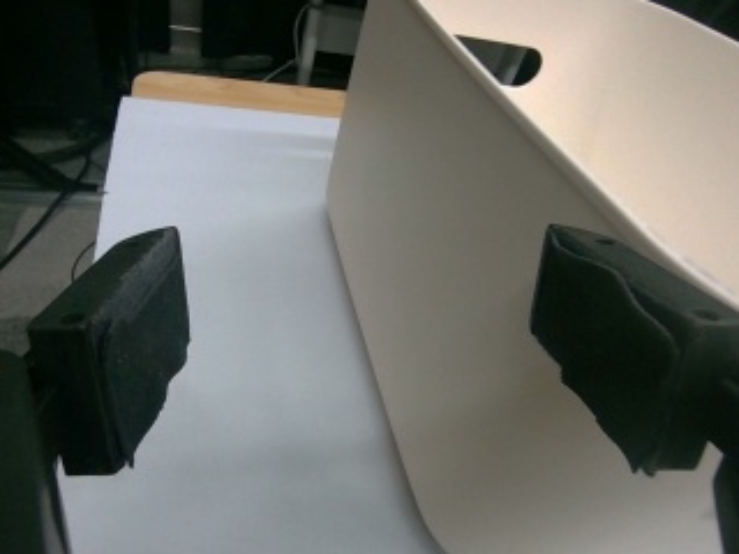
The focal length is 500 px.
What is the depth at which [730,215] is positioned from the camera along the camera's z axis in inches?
10.30

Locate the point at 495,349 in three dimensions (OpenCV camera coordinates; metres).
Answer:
(0.034, 0.020, 0.141)

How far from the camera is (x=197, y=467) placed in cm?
18.9

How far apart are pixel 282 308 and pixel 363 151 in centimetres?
8.9

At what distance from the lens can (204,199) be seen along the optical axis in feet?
1.001

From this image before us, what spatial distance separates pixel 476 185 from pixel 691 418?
8.6 cm

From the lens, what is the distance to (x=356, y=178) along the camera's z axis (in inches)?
10.12

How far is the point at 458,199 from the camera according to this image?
161 millimetres

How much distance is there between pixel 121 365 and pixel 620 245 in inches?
3.39

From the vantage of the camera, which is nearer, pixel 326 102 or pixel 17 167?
pixel 326 102

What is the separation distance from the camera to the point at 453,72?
16.0cm

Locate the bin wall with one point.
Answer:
(555, 139)

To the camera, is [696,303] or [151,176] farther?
[151,176]

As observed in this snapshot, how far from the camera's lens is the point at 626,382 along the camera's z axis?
8.1 centimetres

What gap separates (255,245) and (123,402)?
21.9 centimetres

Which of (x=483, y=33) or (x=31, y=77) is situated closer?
(x=483, y=33)

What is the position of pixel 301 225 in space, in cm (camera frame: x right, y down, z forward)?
(-4.3, -3.2, 31.0)

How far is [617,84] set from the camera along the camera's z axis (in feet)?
1.045
